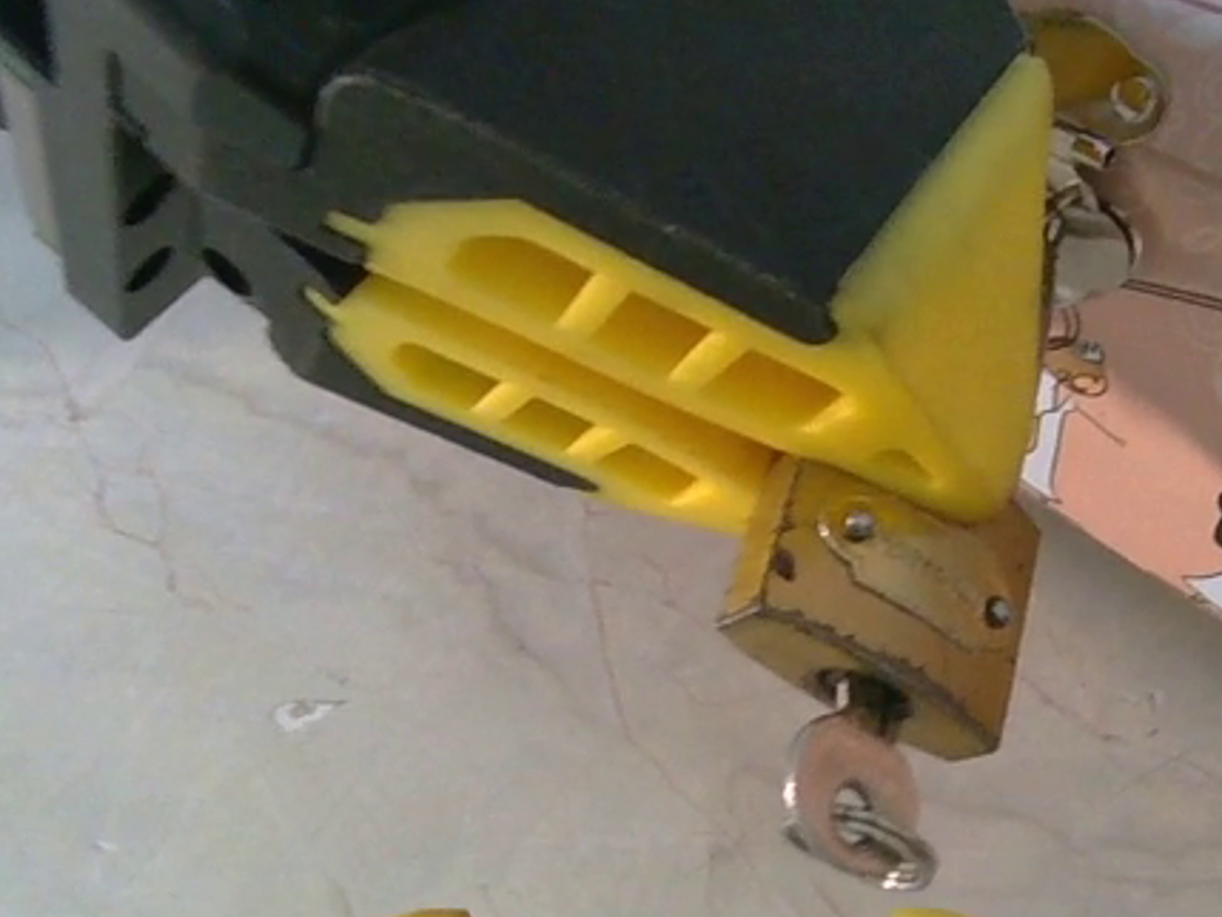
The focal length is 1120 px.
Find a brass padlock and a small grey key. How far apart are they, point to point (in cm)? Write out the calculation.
Brass padlock: at (887, 616), depth: about 10.1 cm
Small grey key: at (847, 795), depth: about 10.3 cm
Gap across the image: about 1.7 cm
Depth gap = 10.3 - 10.1 = 0.2 cm
Straight-line distance = sqrt(gap across the image^2 + depth gap^2) = sqrt(1.7^2 + 0.2^2) = 1.7 cm
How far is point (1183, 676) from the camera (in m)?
0.18
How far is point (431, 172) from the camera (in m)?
0.08
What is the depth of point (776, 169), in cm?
7.9
